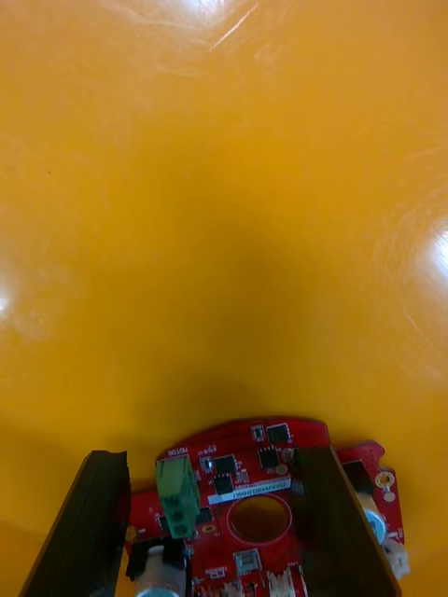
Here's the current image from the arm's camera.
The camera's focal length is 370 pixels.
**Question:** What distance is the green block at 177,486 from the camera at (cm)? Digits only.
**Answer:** 10.2

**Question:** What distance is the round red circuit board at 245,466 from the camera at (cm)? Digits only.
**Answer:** 11.3

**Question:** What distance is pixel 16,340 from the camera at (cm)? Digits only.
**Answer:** 9.6

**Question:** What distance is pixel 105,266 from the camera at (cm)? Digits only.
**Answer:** 9.0

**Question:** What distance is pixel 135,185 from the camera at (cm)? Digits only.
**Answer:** 8.3

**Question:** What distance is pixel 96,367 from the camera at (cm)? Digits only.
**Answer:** 10.0

